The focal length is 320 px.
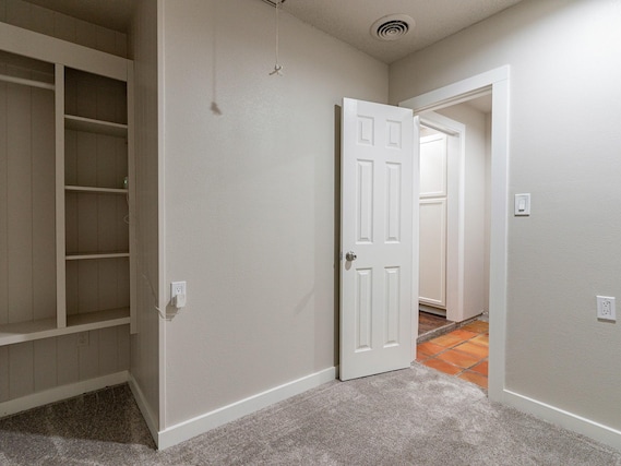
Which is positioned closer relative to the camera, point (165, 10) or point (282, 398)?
point (165, 10)

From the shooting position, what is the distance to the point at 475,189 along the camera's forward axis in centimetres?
393

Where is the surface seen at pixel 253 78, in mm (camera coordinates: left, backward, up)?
(352, -2028, 965)

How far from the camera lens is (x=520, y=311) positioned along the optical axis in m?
2.07

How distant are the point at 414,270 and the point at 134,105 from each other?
244cm

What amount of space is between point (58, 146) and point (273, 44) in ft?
4.72

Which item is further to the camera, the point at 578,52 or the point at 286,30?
the point at 286,30

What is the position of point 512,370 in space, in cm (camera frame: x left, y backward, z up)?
(-132, -210, -90)

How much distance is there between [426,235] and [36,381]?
393 cm

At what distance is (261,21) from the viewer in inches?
81.3

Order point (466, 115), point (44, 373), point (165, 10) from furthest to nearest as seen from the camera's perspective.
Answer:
point (466, 115) → point (44, 373) → point (165, 10)

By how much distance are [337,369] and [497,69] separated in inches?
94.2

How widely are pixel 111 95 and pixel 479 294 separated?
168 inches

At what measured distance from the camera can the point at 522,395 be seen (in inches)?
81.1

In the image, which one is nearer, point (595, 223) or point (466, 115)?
point (595, 223)

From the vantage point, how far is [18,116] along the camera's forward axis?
2022 mm

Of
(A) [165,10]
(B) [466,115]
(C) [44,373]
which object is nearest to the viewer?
(A) [165,10]

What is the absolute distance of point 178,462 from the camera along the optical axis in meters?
1.60

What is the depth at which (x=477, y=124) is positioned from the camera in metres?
3.97

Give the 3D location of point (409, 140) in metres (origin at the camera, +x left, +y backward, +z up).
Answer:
(-0.81, -2.63, 0.75)

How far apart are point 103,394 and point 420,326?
2.98m

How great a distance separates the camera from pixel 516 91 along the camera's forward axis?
6.79 feet

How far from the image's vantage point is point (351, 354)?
2442 millimetres
